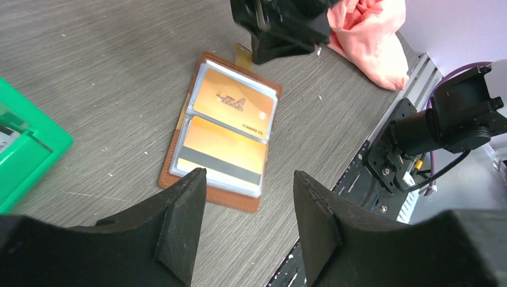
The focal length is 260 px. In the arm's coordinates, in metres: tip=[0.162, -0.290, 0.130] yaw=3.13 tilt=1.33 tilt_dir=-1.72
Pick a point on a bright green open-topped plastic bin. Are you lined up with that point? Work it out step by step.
Bright green open-topped plastic bin: pixel (37, 149)
Spot straight below the gripper: (192, 207)
Error right in the image ≈ -0.116 m
Error up in the image ≈ 0.022 m
Image right, in the arm's axes = (cos(yaw), sin(yaw)) = (cos(3.13), sin(3.13)) = (-1.000, 0.012)
Image up, in the arm's axes = (-sin(yaw), cos(yaw)) = (-0.012, -1.000)
Move = error right × image right + error up × image up = -0.116 × (-1.000, 0.012) + 0.022 × (-0.012, -1.000) = (0.116, -0.023) m
Target = tip + move = (0.162, -0.290) + (0.116, -0.023) = (0.278, -0.313) m
Length of the move = √(0.116² + (-0.023)²) = 0.118 m
Lined up (within 0.02 m)? 0.118 ≥ 0.02, so no
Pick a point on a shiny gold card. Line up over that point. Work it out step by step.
Shiny gold card: pixel (229, 101)
Spot straight below the gripper: (192, 207)
Error right in the image ≈ 0.025 m
Error up in the image ≈ 0.113 m
Image right, in the arm's axes = (cos(yaw), sin(yaw)) = (cos(3.13), sin(3.13)) = (-1.000, 0.012)
Image up, in the arm's axes = (-sin(yaw), cos(yaw)) = (-0.012, -1.000)
Move = error right × image right + error up × image up = 0.025 × (-1.000, 0.012) + 0.113 × (-0.012, -1.000) = (-0.026, -0.113) m
Target = tip + move = (0.162, -0.290) + (-0.026, -0.113) = (0.136, -0.403) m
Length of the move = √((-0.026)² + (-0.113)²) = 0.116 m
Lined up before moving (within 0.02 m)? 0.116 ≥ 0.02, so no
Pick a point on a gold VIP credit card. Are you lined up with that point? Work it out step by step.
Gold VIP credit card: pixel (217, 149)
Spot straight below the gripper: (192, 207)
Error right in the image ≈ 0.015 m
Error up in the image ≈ 0.056 m
Image right, in the arm's axes = (cos(yaw), sin(yaw)) = (cos(3.13), sin(3.13)) = (-1.000, 0.012)
Image up, in the arm's axes = (-sin(yaw), cos(yaw)) = (-0.012, -1.000)
Move = error right × image right + error up × image up = 0.015 × (-1.000, 0.012) + 0.056 × (-0.012, -1.000) = (-0.016, -0.056) m
Target = tip + move = (0.162, -0.290) + (-0.016, -0.056) = (0.146, -0.346) m
Length of the move = √((-0.016)² + (-0.056)²) = 0.058 m
Lined up (within 0.02 m)? 0.058 ≥ 0.02, so no
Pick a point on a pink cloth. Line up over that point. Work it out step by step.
Pink cloth: pixel (366, 21)
Spot straight below the gripper: (192, 207)
Error right in the image ≈ 0.213 m
Error up in the image ≈ 0.278 m
Image right, in the arm's axes = (cos(yaw), sin(yaw)) = (cos(3.13), sin(3.13)) = (-1.000, 0.012)
Image up, in the arm's axes = (-sin(yaw), cos(yaw)) = (-0.012, -1.000)
Move = error right × image right + error up × image up = 0.213 × (-1.000, 0.012) + 0.278 × (-0.012, -1.000) = (-0.216, -0.275) m
Target = tip + move = (0.162, -0.290) + (-0.216, -0.275) = (-0.054, -0.565) m
Length of the move = √((-0.216)² + (-0.275)²) = 0.350 m
Lined up before moving (within 0.02 m)? 0.350 ≥ 0.02, so no
